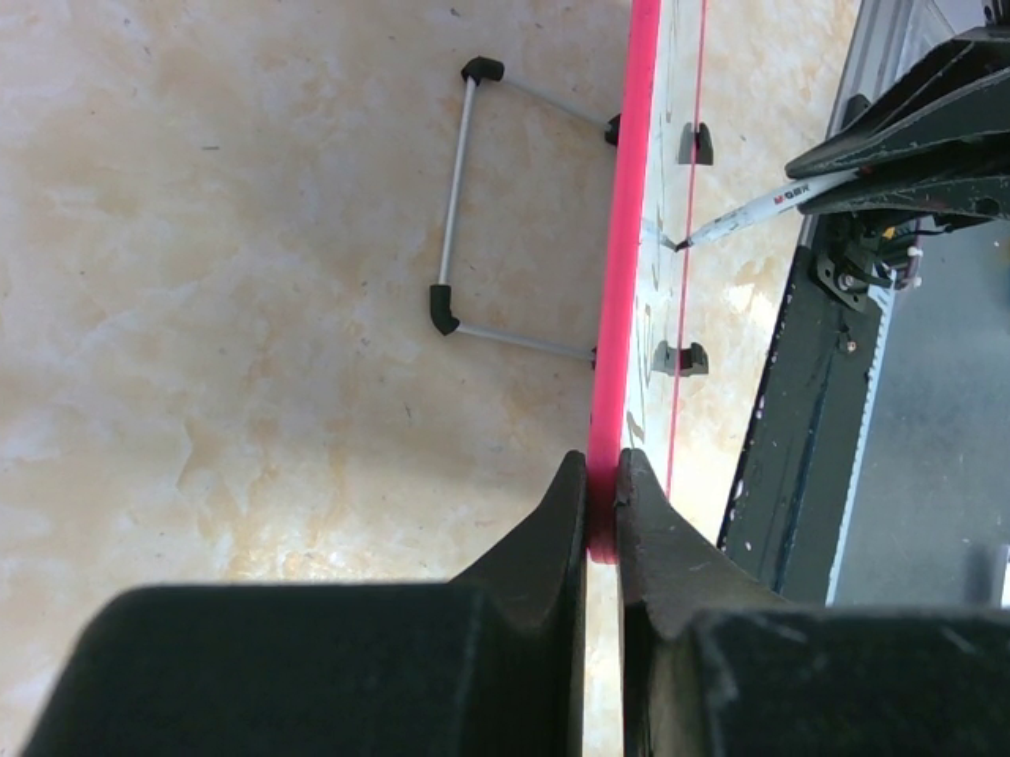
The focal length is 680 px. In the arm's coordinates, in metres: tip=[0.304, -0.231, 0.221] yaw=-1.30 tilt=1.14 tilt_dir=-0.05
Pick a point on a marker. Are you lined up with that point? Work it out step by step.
Marker: pixel (802, 190)
Where the gripper would land, going straight down: (352, 482)
Offset right in the picture ≈ 0.133 m
Offset up in the picture ≈ 0.120 m
Picture right, in the arm's axes = (cos(yaw), sin(yaw)) = (cos(-1.30), sin(-1.30)) = (0.267, -0.964)
Picture up, in the arm's axes = (-sin(yaw), cos(yaw)) = (0.964, 0.267)
Move = offset right × picture right + offset up × picture up = 0.133 × (0.267, -0.964) + 0.120 × (0.964, 0.267) = (0.151, -0.096) m
New position = tip + move = (0.304, -0.231) + (0.151, -0.096) = (0.455, -0.327) m
Length of the move = √(0.151² + (-0.096)²) = 0.179 m
Lined up (within 0.02 m)? 0.179 ≥ 0.02, so no
